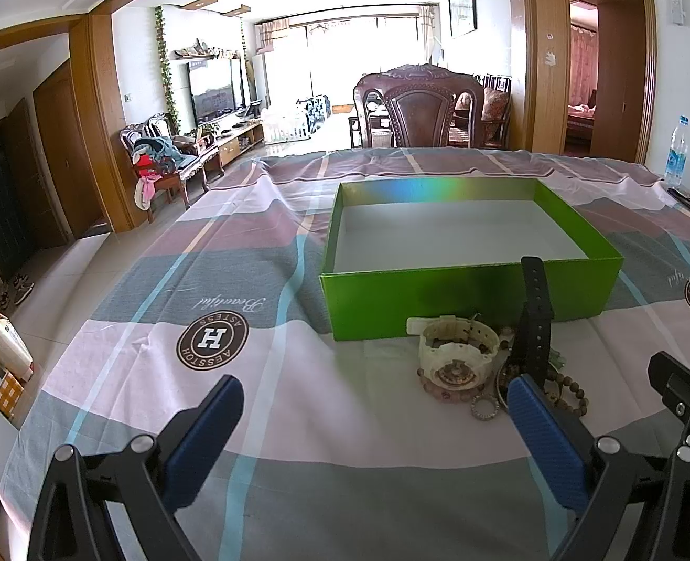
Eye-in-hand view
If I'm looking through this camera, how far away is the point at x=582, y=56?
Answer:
3.48 meters.
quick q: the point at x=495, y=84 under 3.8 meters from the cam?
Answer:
Yes.
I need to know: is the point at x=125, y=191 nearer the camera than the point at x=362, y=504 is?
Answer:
No.
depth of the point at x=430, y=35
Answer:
4.23 meters.
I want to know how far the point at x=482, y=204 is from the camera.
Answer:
0.40 meters.
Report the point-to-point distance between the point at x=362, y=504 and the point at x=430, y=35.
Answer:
6.11 meters.
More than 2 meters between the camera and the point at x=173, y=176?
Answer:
Yes.
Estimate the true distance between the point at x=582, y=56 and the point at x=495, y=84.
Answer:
3.76 meters.
